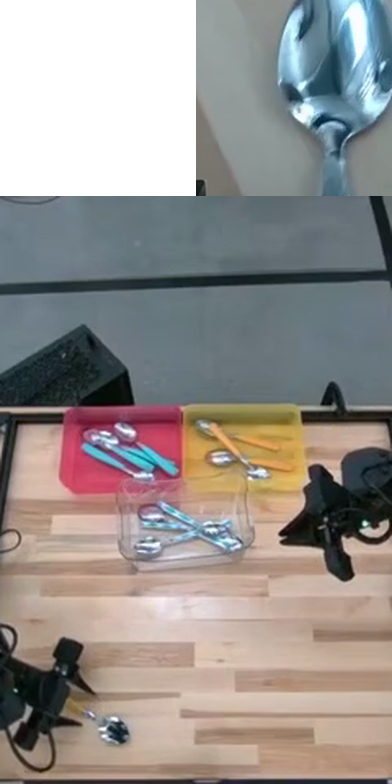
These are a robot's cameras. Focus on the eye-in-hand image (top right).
distant one of the spot at pixel <369, 119>, the spot at pixel <200, 22>:
spot at pixel <200, 22>
the spoon near <343, 61> distance from viewpoint (millimeters):
129
closest to lens, the spot at pixel <202, 24> or the spot at pixel <290, 71>:
spot at pixel <290, 71>
depth of the spot at pixel <379, 97> (millimeters):
131
the spot at pixel <251, 164> distance to camera (millimeters):
130
sensor-to-spot at pixel <325, 112> distance (millimeters):
128
